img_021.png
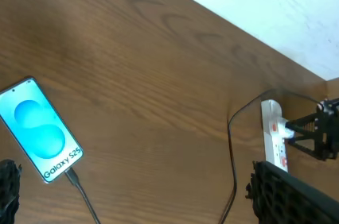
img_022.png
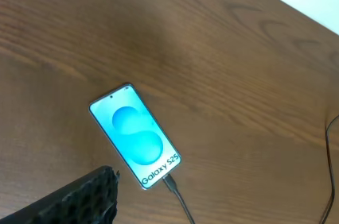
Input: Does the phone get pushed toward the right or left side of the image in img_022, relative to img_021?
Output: right
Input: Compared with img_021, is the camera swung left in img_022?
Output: yes
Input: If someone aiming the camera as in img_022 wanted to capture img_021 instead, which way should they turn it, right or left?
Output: right
